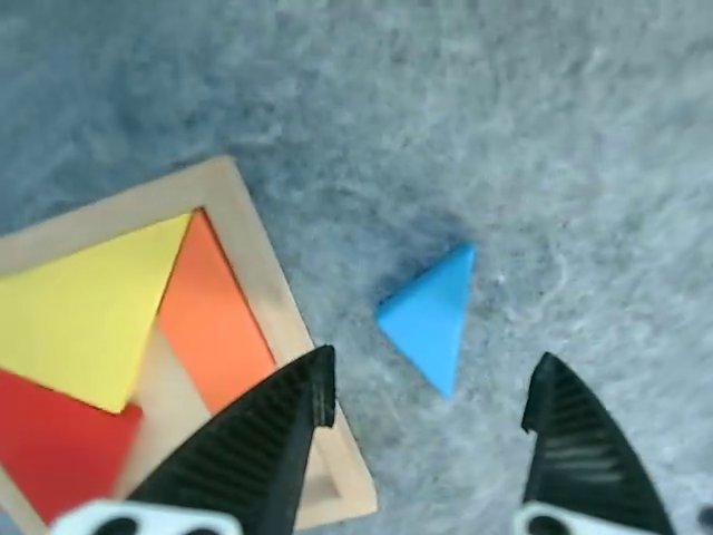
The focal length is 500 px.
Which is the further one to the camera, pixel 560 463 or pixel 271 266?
pixel 271 266

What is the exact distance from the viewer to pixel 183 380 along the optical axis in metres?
0.156

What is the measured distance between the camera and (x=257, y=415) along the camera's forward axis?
97 millimetres

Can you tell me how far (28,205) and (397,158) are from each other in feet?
0.337

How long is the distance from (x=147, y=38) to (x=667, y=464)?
0.196 m

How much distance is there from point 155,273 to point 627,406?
144 millimetres

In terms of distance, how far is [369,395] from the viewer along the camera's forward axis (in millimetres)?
157

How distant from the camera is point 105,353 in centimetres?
14.3

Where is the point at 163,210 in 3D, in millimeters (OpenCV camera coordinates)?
(-53, -15, 130)

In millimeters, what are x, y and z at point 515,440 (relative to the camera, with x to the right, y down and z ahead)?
(46, 55, 161)

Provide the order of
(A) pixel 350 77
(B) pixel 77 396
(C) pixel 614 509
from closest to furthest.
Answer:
(C) pixel 614 509, (A) pixel 350 77, (B) pixel 77 396

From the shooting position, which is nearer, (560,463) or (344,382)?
(560,463)

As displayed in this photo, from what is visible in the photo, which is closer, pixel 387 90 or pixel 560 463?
pixel 560 463

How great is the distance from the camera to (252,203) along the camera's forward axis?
0.442ft

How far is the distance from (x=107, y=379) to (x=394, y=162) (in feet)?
0.339

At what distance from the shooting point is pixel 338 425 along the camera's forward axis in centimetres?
15.6

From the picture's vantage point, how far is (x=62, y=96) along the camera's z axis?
0.425ft

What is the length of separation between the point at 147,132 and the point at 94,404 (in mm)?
81

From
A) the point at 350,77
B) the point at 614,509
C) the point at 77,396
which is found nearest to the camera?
the point at 614,509

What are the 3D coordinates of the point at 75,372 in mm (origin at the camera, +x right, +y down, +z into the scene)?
(-85, 30, 146)

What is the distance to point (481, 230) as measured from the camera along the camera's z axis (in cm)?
13.7

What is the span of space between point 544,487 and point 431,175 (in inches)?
3.12

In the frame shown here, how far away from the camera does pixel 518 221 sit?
0.444 ft
